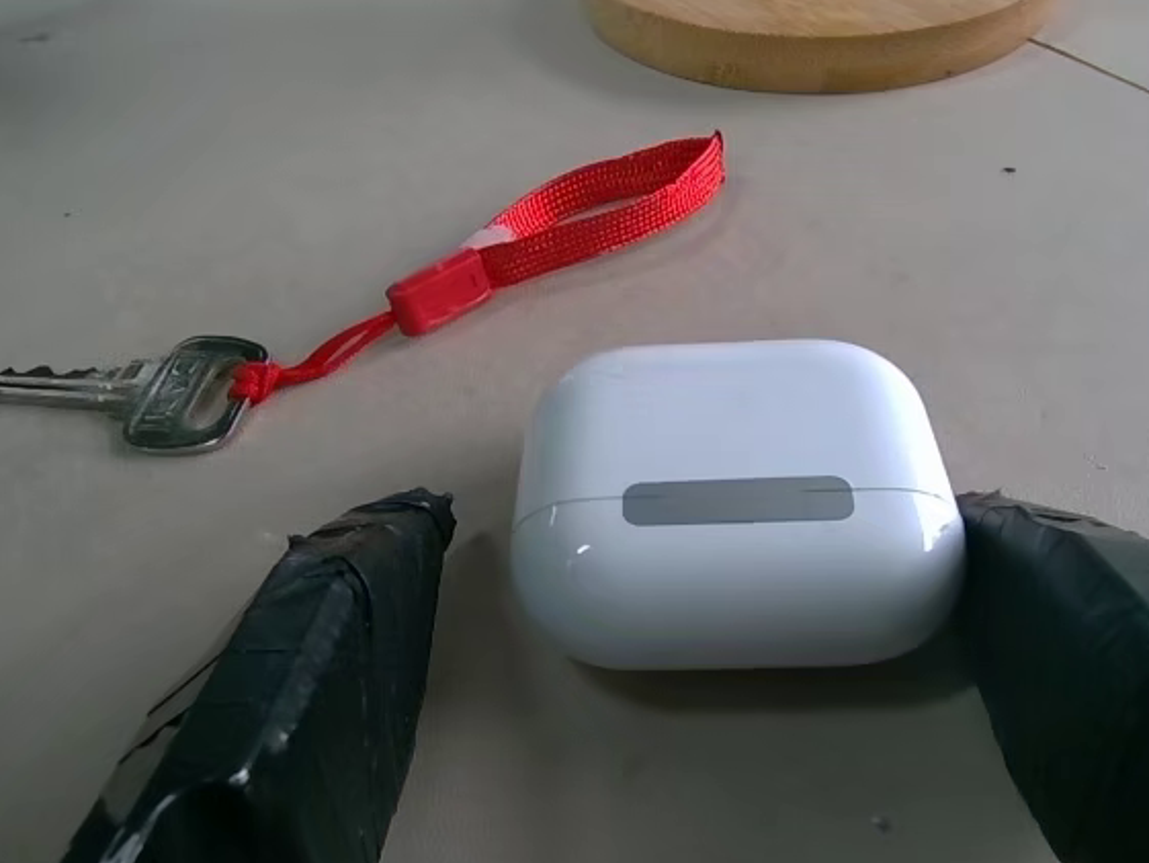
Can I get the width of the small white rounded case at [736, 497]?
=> ~4.8 cm
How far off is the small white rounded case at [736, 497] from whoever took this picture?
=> ~8.6 cm
